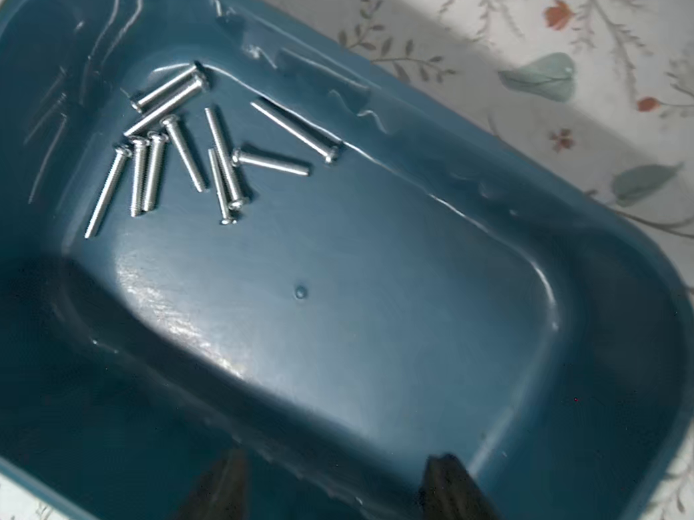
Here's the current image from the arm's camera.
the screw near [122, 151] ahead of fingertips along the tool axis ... 13 cm
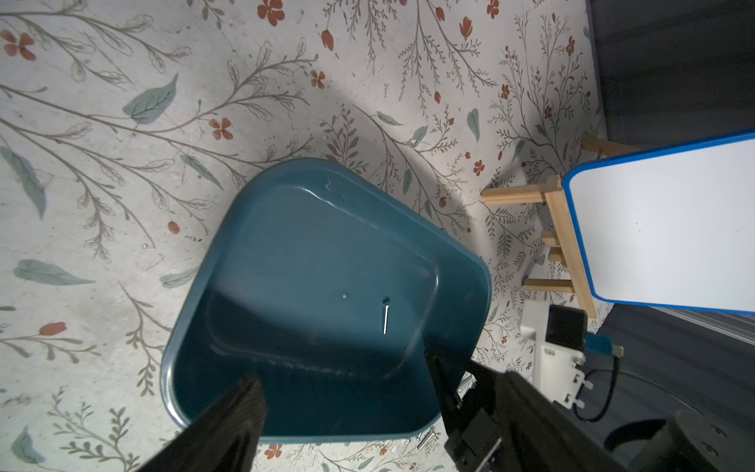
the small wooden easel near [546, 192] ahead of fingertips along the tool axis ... 17 cm
